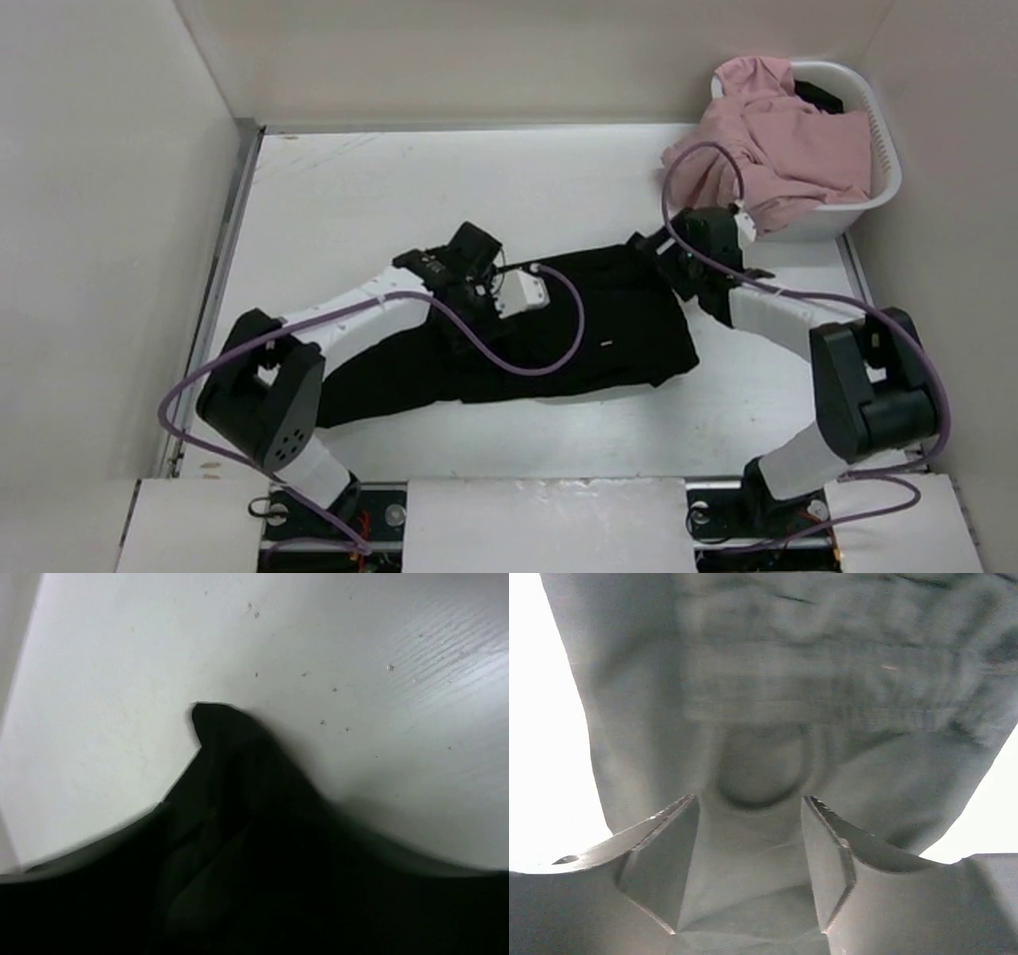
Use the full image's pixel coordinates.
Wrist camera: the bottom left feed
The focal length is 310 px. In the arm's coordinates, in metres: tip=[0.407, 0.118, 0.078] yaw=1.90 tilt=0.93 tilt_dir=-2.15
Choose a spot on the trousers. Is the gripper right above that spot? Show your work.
Trousers: at (239, 835)
Spot straight below the gripper: (303, 785)
Gap right in the image ~ -0.031 m
Gap up in the image ~ -0.031 m
Image right, in the arm's axes = (cos(yaw), sin(yaw)) = (cos(1.90), sin(1.90)) = (-0.323, 0.946)
Image up, in the arm's axes = (-sin(yaw), cos(yaw)) = (-0.946, -0.323)
Move = gap right * image right + gap up * image up = -0.031 * (-0.323, 0.946) + (-0.031) * (-0.946, -0.323) = (0.039, -0.019) m
Goal = tip + move = (0.407, 0.118) + (0.039, -0.019) = (0.446, 0.099) m
Distance to move = sqrt(0.039**2 + (-0.019)**2) = 0.043 m
Lined up (within 0.02 m)? 0.043 >= 0.02, so no
